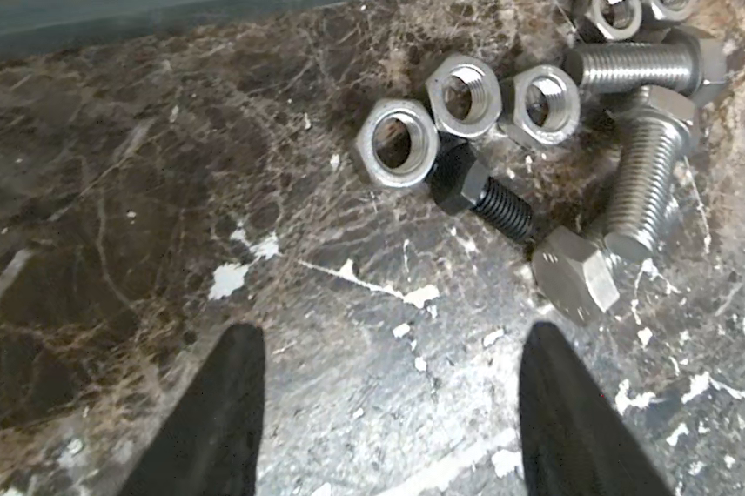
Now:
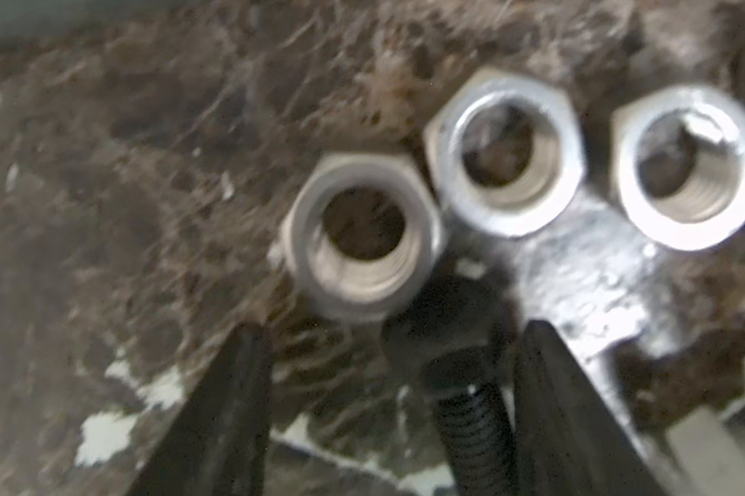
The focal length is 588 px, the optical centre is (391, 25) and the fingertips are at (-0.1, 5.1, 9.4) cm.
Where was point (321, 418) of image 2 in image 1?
[361, 260]
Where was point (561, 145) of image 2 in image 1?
[491, 93]
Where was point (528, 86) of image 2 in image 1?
[475, 62]
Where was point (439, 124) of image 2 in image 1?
[433, 79]
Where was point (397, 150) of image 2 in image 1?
[408, 98]
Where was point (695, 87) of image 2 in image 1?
[549, 65]
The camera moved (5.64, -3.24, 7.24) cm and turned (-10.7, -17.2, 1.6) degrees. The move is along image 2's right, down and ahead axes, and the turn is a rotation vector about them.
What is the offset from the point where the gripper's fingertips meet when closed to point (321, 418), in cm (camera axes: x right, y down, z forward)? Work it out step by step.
In image 1: (361, 260)
Lens distortion: small
With the camera's turn undone = (361, 260) rotated by (10.7, 17.2, -1.6) degrees = (543, 143)
Disparity in y = 143 − 418 = -275 px
Pixels from centre = 143 − 25 = 118 px
Depth = (focal length × move down − pixels from centre × move ahead) / disparity = (588 × (-3.24) − 118 × 7.24) / (-275) = (-1905.12 − 854.32) / (-275) = -2759.44 / (-275) = 10.0 cm
Right of the camera ≈ -1.2 cm
Down from the camera ≈ 6.3 cm
Offset = (right, down, depth) − fingertips = (-1.2, 6.3, 10.0) − (-0.1, 5.1, 9.4) = (-1.1, 1.2, 0.6) cm
Between the fingers? maybe
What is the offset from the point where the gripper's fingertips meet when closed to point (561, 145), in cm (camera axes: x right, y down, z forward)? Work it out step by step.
In image 1: (491, 93)
Lens distortion: small
With the camera's turn undone = (491, 93) rotated by (10.7, 17.2, -1.6) degrees = (689, -22)
Disparity in y = -22 − 145 = -167 px
Pixels from centre = -22 − 25 = -47 px
Depth = (focal length × move down − pixels from centre × move ahead) / disparity = (588 × (-3.24) − (-47) × 7.24) / (-167) = (-1905.12 − (-340.28)) / (-167) = -1564.84 / (-167) = 9.4 cm
Right of the camera = (x − centre x) × depth / focal length = (561 − 391) × 9.4 / 588 = 2.7 cm
Down from the camera = (y − centre y) × depth / focal length = (145 − 25) × 9.4 / 588 = 1.9 cm
Offset = (right, down, depth) − fingertips = (2.7, 1.9, 9.4) − (-0.1, 5.1, 9.4) = (2.8, -3.2, 0.0) cm
Between the fingers? no
